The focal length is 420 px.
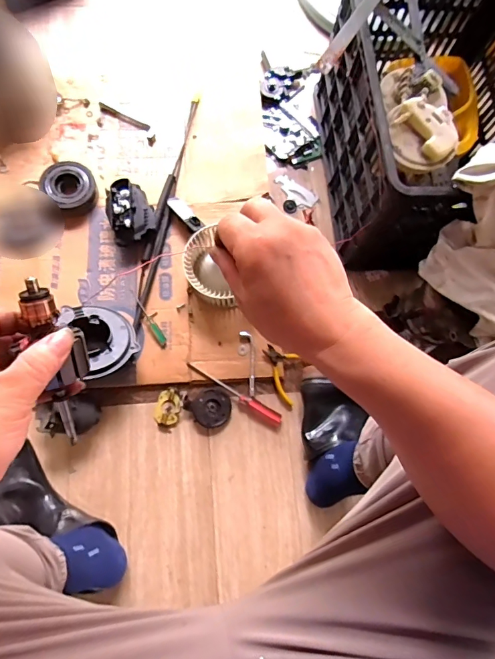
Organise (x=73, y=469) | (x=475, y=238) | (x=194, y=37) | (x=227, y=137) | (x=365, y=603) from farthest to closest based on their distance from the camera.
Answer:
1. (x=194, y=37)
2. (x=227, y=137)
3. (x=73, y=469)
4. (x=475, y=238)
5. (x=365, y=603)

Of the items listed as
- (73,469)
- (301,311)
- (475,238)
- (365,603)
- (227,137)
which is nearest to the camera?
(301,311)

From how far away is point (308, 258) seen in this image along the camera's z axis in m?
0.276

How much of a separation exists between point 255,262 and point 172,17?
1.078 meters

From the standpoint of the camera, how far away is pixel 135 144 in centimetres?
90.7

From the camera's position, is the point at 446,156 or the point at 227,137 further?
the point at 227,137

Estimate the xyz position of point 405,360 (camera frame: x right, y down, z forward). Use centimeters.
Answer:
(10.4, 2.0, 27.5)

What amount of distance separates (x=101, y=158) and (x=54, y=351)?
749 mm

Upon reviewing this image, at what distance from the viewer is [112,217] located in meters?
0.798

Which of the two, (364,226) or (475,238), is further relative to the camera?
(364,226)

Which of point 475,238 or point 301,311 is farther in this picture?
point 475,238

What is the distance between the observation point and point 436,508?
1.017ft

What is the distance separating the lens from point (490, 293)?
2.069 ft

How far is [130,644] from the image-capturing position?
1.076ft

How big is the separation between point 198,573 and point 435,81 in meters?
0.910

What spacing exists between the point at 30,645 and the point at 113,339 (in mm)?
484

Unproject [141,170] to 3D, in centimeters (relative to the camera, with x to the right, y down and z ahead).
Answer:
(-22.6, -33.8, 89.3)

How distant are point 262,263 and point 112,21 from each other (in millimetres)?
1077

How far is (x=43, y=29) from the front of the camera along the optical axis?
96.7 cm

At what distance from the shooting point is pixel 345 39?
1.956ft

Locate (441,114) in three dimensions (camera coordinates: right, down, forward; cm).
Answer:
(30.2, -33.5, 65.3)

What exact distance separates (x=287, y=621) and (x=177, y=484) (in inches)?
16.18

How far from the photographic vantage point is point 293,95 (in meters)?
0.970
